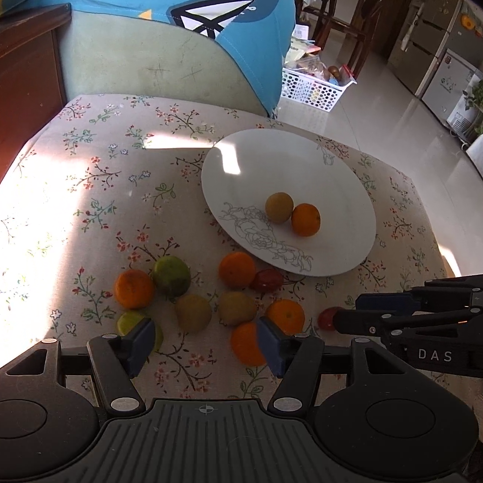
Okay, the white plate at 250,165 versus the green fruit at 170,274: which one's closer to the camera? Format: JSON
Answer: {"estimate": "green fruit"}
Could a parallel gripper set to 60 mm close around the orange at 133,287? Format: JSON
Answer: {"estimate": true}
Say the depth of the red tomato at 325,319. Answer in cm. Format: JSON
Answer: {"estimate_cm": 21.5}
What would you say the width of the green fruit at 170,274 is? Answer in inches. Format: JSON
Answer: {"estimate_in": 1.2}
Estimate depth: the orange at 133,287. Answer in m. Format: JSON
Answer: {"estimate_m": 0.196}
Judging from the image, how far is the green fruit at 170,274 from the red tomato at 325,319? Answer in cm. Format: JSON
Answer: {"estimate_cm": 13.3}
